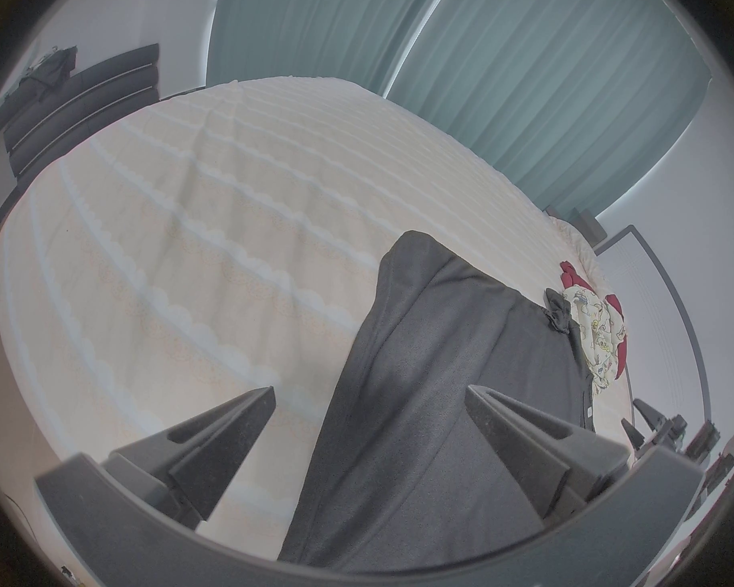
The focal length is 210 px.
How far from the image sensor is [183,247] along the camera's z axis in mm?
153

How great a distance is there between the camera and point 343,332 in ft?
0.593

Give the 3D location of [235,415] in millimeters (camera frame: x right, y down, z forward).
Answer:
(-49, 46, 63)

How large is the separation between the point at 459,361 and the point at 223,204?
1.012 ft

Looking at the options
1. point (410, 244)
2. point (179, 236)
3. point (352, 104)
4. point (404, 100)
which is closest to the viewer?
point (179, 236)

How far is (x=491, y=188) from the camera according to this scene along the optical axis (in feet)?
2.081

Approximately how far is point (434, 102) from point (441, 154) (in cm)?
81.6

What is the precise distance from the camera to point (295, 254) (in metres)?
0.198

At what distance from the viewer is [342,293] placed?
0.652ft

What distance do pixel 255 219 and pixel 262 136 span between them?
21.0cm

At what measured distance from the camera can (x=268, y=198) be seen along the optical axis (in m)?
0.219

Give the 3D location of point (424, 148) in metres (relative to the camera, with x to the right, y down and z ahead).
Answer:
(0.176, -0.440, 0.543)

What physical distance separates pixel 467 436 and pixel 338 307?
0.596 feet

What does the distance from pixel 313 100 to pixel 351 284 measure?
62.5 cm

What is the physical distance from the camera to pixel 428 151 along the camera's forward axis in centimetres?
53.6

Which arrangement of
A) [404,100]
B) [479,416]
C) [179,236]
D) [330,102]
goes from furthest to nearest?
1. [404,100]
2. [330,102]
3. [179,236]
4. [479,416]

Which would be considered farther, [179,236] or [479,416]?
[179,236]

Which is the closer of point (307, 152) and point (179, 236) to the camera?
point (179, 236)

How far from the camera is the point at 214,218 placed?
17.9 cm

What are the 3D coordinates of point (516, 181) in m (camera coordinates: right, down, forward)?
(1.045, -0.782, 1.151)

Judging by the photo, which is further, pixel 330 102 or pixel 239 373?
pixel 330 102

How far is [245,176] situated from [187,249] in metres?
0.129

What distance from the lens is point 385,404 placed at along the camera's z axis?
0.522 ft
